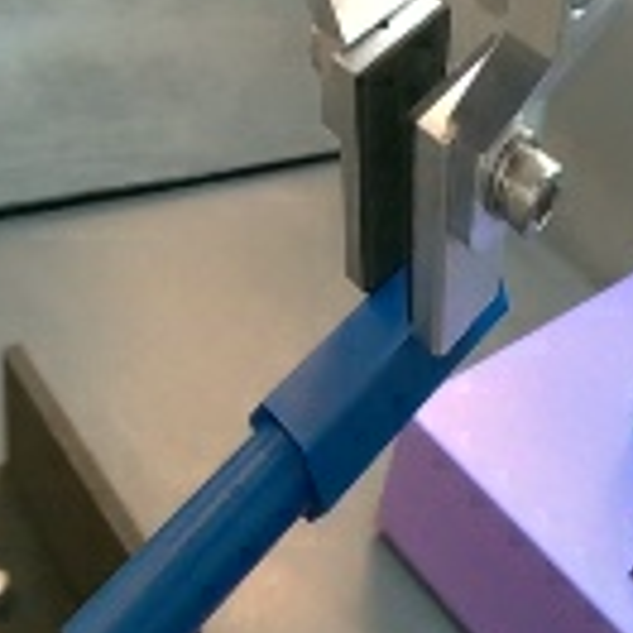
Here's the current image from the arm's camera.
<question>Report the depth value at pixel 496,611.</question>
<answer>287 millimetres.</answer>
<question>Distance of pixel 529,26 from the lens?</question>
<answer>108 millimetres.</answer>
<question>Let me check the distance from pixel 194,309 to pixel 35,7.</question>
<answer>167 millimetres.</answer>
